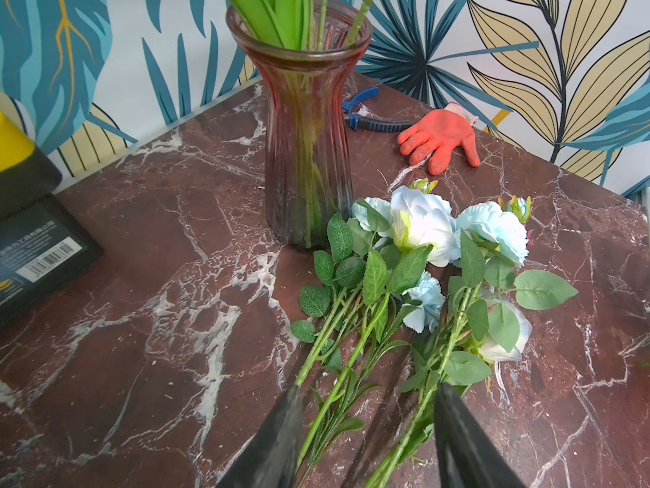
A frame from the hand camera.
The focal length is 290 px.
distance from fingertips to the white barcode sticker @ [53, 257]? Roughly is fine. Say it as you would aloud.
Thirty-three centimetres
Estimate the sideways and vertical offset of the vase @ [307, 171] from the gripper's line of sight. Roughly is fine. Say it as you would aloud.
Six centimetres left and two centimetres up
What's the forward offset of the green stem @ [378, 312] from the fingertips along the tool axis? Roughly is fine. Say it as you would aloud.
Fifteen centimetres
